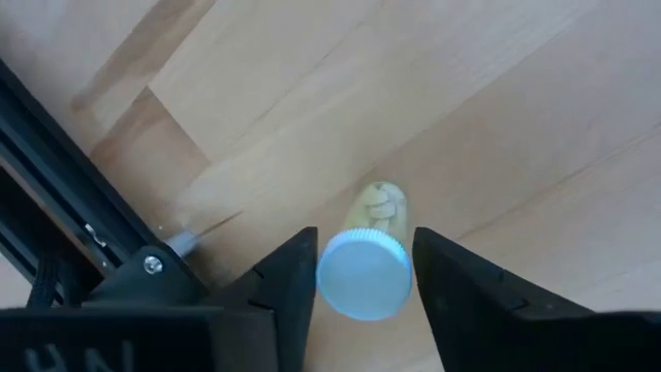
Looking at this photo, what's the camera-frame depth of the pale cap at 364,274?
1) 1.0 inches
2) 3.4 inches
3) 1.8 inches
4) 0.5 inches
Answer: 2
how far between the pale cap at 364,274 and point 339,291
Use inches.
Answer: 0.3 inches.
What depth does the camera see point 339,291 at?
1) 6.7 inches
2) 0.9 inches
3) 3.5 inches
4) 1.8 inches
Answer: 3
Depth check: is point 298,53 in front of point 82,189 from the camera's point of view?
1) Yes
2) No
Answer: 1
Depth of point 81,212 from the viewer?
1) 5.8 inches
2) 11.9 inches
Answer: 1
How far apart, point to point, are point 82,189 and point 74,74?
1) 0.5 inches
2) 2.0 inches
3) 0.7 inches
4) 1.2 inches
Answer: 2
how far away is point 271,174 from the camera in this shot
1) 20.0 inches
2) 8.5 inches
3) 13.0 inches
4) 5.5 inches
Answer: 4
